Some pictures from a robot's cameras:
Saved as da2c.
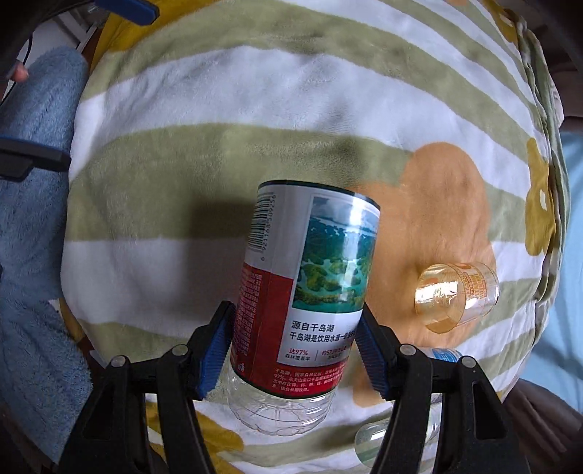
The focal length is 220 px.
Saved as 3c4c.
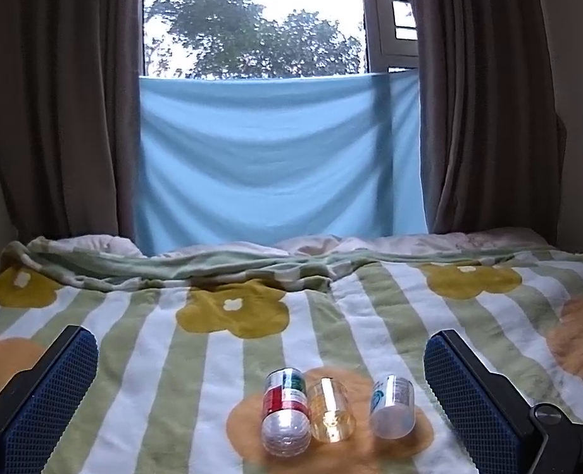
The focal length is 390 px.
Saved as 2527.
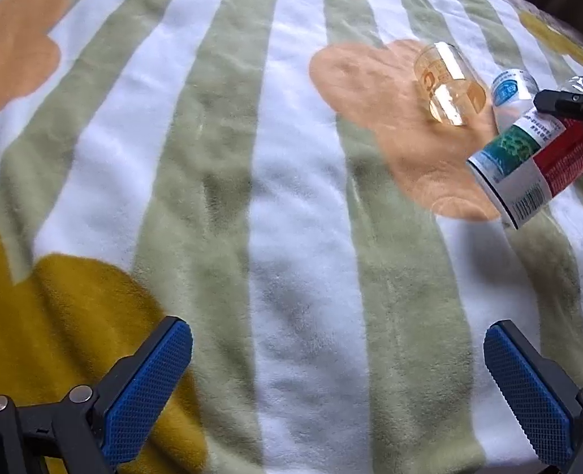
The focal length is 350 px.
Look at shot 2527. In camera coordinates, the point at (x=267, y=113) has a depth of 266mm.
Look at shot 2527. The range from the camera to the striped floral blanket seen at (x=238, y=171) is 231mm.
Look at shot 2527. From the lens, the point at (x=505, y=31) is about 462mm away.
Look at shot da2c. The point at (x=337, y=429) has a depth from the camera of 182mm.
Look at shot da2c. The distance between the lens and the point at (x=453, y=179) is 167mm.
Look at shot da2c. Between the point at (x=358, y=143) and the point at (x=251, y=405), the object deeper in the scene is the point at (x=358, y=143).
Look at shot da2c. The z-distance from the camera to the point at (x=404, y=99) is 141mm.
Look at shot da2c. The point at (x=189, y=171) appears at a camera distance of 123mm.
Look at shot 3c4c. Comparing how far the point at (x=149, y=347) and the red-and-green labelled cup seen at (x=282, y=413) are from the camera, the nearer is the red-and-green labelled cup seen at (x=282, y=413).
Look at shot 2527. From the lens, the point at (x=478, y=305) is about 208mm away.
